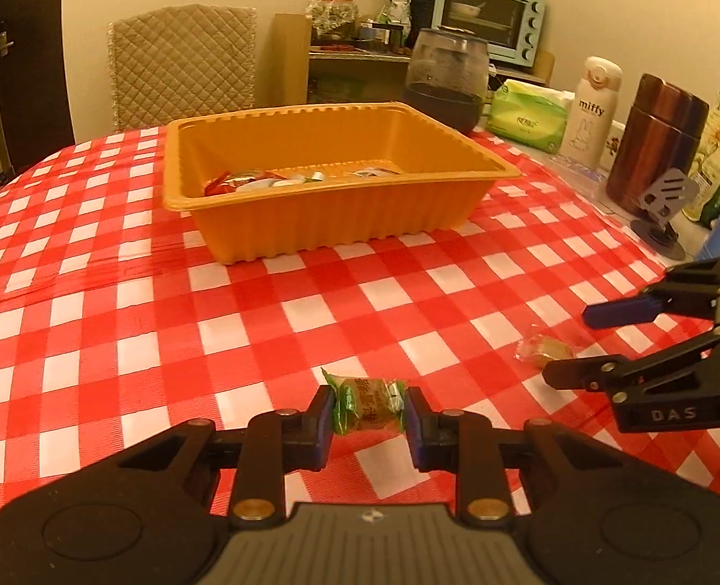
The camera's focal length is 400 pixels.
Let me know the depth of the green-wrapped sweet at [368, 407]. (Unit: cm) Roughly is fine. Around 14 centimeters.
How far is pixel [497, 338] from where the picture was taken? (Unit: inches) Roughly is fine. Around 10 inches.
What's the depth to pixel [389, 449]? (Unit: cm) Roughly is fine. Around 19 centimeters.
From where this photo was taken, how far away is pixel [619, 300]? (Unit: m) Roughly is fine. Around 0.22 meters.
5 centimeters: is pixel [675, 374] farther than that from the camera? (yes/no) Yes.
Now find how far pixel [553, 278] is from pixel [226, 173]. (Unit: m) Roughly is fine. Around 0.31 meters.
